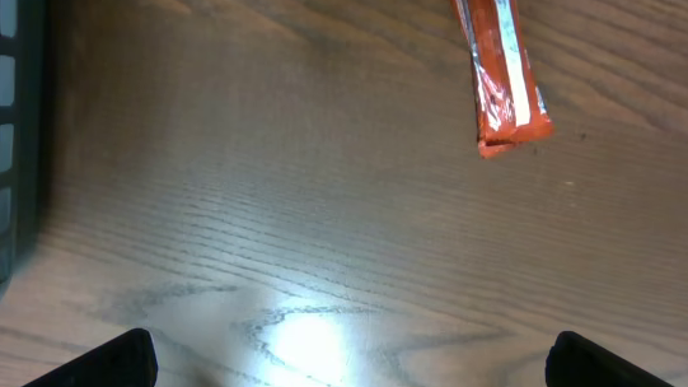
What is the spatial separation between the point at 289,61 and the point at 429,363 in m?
0.259

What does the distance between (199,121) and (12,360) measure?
237 mm

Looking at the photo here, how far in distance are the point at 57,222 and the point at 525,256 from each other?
352 millimetres

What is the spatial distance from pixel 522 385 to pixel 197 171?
317 millimetres

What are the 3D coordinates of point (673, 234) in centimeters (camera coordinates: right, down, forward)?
(26.9, 3.4, 33.0)

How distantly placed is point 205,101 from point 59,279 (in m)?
0.172

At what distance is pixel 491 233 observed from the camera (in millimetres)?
319

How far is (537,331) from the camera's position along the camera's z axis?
336mm

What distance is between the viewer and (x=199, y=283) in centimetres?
31.0

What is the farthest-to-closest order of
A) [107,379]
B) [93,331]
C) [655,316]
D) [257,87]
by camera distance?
[655,316], [93,331], [257,87], [107,379]

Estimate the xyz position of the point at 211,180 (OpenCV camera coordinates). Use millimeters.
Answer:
(-95, -9, 297)

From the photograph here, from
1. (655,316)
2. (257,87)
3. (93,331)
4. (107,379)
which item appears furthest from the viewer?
(655,316)

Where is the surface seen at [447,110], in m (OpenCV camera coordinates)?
(0.074, -0.060, 0.299)

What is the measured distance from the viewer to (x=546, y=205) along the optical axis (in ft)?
1.042

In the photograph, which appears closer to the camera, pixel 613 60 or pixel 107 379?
pixel 107 379

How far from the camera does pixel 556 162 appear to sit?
0.312 meters

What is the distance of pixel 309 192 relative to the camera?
0.996 ft

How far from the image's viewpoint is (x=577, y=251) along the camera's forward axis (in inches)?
12.85

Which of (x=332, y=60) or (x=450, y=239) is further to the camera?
(x=450, y=239)

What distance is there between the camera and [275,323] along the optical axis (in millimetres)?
321

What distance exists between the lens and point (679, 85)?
0.308 m

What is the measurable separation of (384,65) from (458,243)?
144 millimetres

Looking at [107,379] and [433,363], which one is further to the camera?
[433,363]
